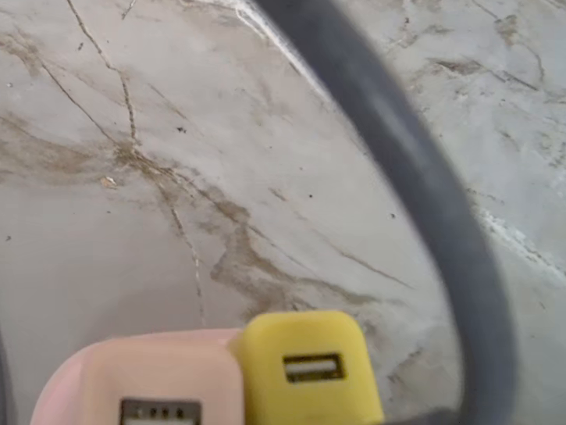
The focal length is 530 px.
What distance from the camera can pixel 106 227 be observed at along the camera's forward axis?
186 millimetres

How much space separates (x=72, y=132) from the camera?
0.646 ft

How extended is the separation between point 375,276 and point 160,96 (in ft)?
0.356

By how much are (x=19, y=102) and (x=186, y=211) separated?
0.081 m

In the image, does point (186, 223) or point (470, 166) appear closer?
point (186, 223)

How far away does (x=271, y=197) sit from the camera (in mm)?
213

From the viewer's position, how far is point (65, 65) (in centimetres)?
20.9

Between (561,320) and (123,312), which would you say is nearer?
(123,312)

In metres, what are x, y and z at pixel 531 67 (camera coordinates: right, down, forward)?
(0.115, -0.067, 0.290)

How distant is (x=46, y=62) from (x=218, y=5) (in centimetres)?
8.8

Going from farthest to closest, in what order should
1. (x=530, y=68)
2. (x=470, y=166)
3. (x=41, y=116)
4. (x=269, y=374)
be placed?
(x=530, y=68) → (x=470, y=166) → (x=41, y=116) → (x=269, y=374)

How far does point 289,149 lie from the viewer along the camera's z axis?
0.740ft

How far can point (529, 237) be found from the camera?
0.795ft

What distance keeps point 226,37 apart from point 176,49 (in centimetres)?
2.5

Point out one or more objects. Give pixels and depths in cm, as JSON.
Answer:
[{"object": "pink adapter", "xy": [161, 380], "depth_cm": 8.0}]

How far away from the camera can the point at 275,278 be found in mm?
199

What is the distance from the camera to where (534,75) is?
28.8 cm

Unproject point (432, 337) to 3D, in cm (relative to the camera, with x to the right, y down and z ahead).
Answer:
(5.0, 4.1, 20.9)
